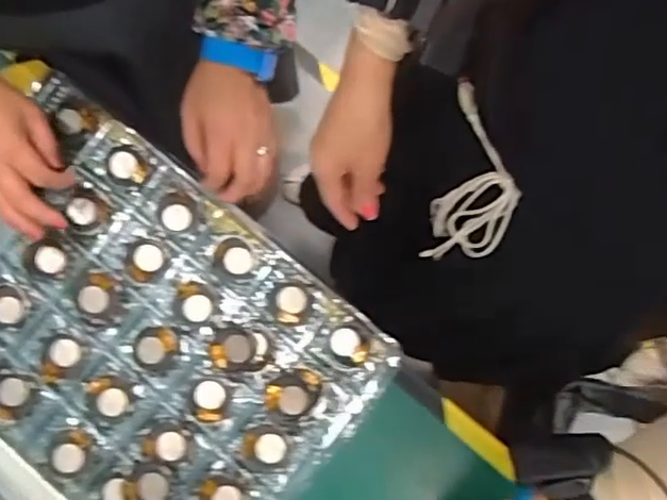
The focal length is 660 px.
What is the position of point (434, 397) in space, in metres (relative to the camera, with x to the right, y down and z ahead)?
(0.096, 0.140, 0.638)

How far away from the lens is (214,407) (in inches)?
23.81

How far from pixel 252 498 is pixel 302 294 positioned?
18.9 cm

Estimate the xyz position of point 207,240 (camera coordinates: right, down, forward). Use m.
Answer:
(-0.123, -0.009, 0.641)

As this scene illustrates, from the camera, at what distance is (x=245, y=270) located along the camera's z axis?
25.18 inches

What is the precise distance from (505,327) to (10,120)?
51.5 cm

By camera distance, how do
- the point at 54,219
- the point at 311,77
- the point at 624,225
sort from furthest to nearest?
the point at 311,77 > the point at 54,219 > the point at 624,225

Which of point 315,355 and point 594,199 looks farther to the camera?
point 315,355

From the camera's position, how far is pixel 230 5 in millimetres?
545

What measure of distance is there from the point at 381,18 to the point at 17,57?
0.434m

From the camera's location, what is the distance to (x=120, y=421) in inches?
23.86

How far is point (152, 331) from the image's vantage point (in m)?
0.618

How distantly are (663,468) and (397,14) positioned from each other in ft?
1.184

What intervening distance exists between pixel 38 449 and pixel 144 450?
0.316 feet

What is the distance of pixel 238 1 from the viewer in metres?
0.543

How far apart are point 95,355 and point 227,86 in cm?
28.3

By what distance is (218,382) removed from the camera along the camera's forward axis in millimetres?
611

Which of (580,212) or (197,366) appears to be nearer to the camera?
(580,212)

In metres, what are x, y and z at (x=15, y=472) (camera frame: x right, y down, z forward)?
(-0.295, 0.207, 0.599)

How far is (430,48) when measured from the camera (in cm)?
44.5

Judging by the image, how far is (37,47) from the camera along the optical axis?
63.8 centimetres

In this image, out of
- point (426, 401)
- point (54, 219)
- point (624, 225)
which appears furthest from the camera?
point (426, 401)
